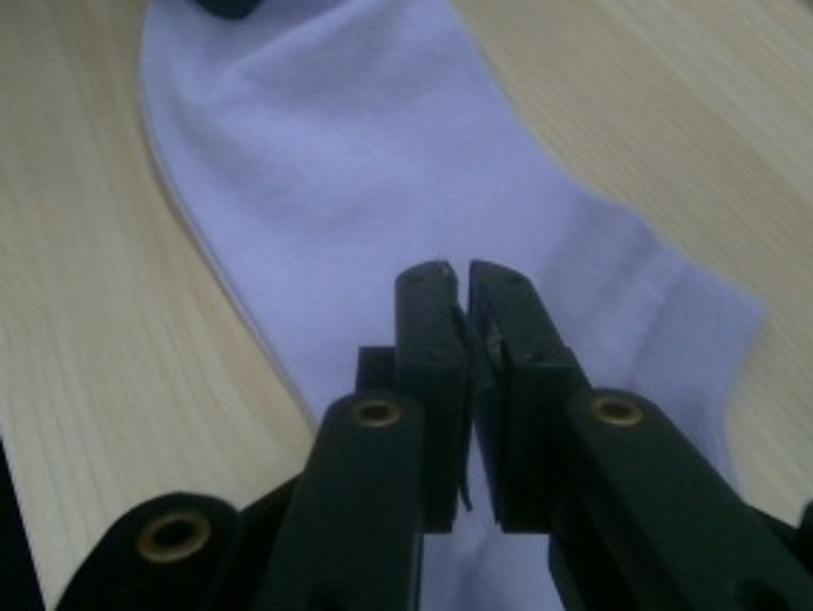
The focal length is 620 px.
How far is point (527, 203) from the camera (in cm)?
15.5
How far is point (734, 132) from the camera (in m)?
0.162
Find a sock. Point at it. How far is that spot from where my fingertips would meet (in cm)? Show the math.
Where the fingertips would meet: at (448, 305), depth ≈ 11.2 cm
Sock: at (353, 163), depth ≈ 16.1 cm
Forward = object depth - fingertip depth = 16.1 - 11.2 = 4.9 cm
Right of the fingertips ≈ -2.1 cm
Down from the fingertips ≈ -3.4 cm
Total distance = √(forward² + right² + down²) = √(4.9² + (-2.1)² + (-3.4)²) = 6.3 cm
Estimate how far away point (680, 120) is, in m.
0.165
